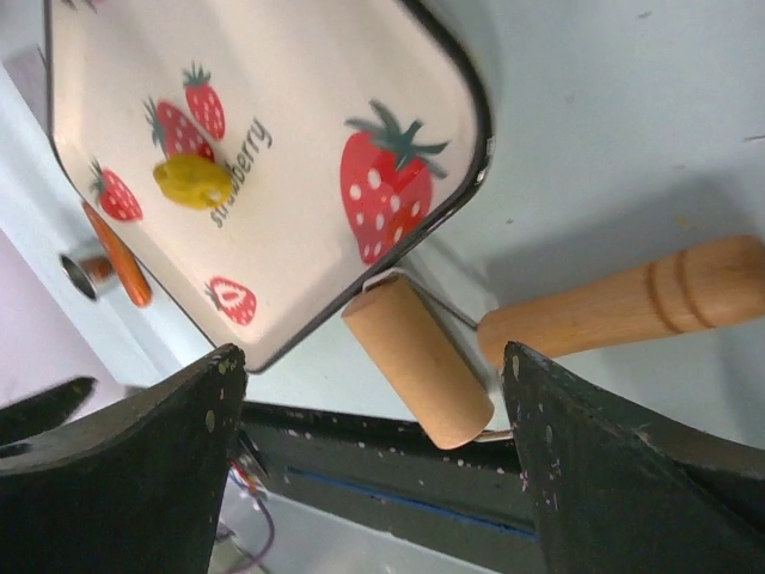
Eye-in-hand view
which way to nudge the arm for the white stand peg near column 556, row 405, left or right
Not in view
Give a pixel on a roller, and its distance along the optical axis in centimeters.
column 420, row 377, 26.7 cm
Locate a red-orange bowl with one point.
Not visible
